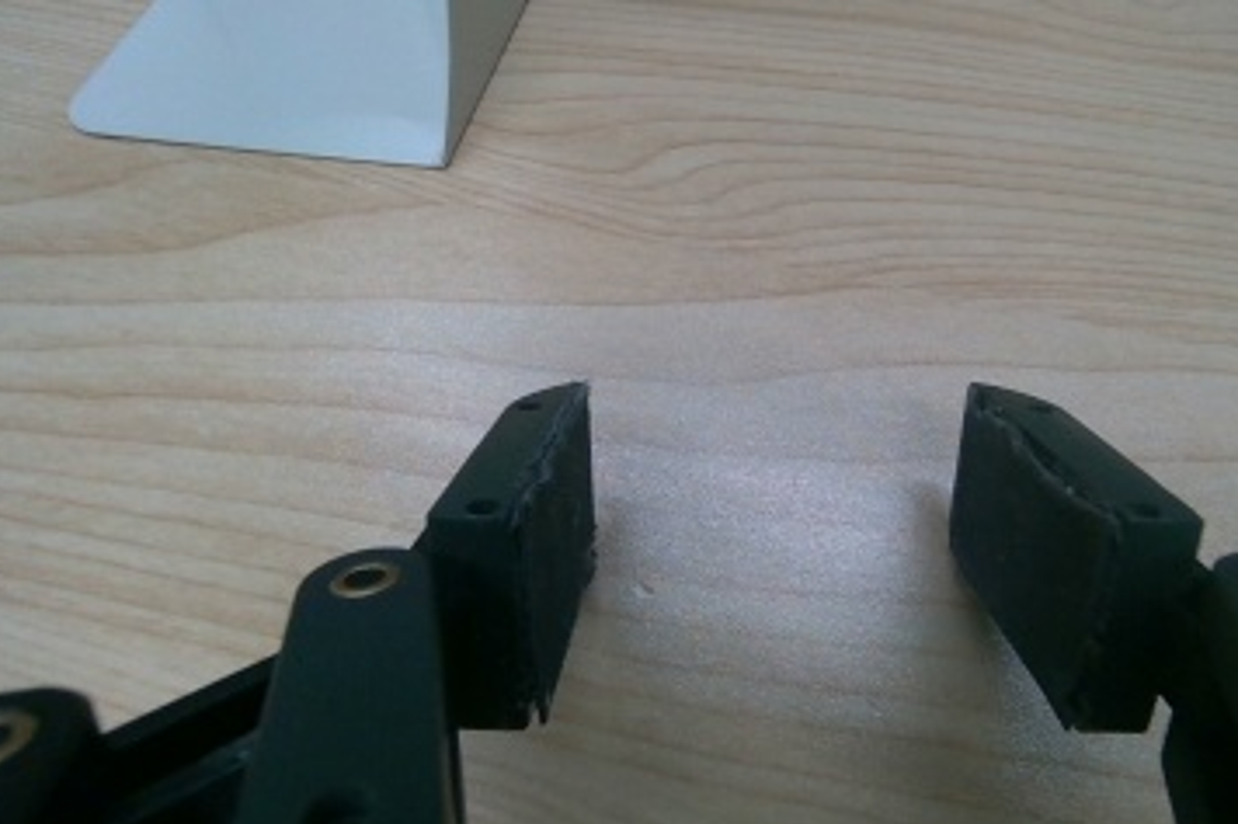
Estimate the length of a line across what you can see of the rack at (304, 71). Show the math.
Real size ≈ 8.9 cm
Edges: (81, 83), (485, 83)
Size in the image = 485 - 81 = 404 px
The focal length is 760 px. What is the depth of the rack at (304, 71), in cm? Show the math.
Depth = focal length · real size / size in the image = 760 · 8.9 / 404 = 16.7 cm
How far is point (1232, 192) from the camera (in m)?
0.140
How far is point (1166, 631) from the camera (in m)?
0.066
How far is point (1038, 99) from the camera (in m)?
0.154
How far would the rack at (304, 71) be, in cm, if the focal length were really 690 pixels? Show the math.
Depth = focal length · real size / size in the image = 690 · 8.9 / 404 = 15.2 cm
